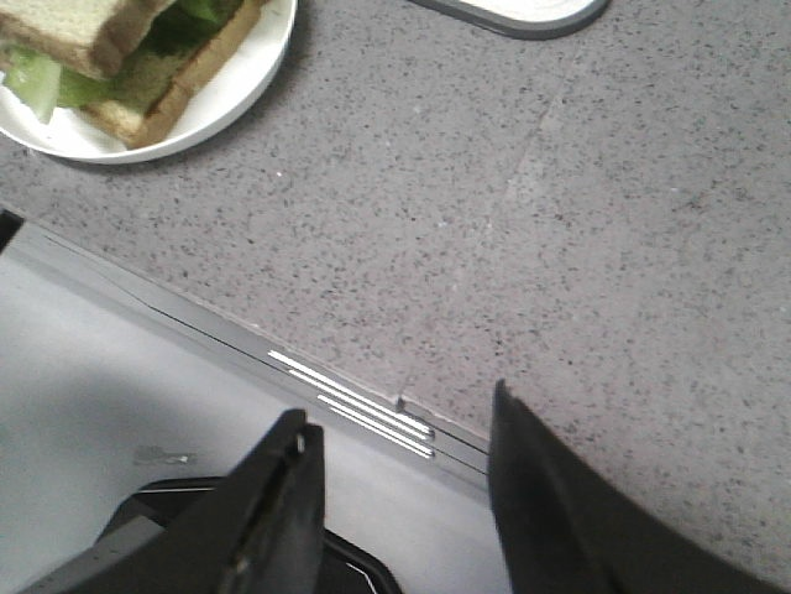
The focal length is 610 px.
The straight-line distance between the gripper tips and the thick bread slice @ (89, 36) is 24 cm.
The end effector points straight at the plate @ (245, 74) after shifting 8 cm to the left and 6 cm up.
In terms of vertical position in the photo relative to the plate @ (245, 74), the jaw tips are further down.
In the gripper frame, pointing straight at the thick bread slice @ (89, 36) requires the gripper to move up.
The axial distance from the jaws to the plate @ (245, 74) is 25 cm.
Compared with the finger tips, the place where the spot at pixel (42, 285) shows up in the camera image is higher.
